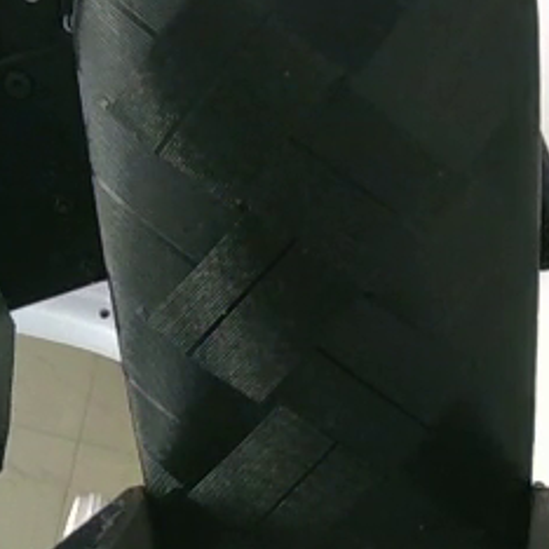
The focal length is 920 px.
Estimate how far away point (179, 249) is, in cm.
11.5
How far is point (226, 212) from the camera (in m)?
0.113
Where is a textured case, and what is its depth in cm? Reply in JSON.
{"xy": [303, 22], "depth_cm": 10.5}
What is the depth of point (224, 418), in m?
0.125
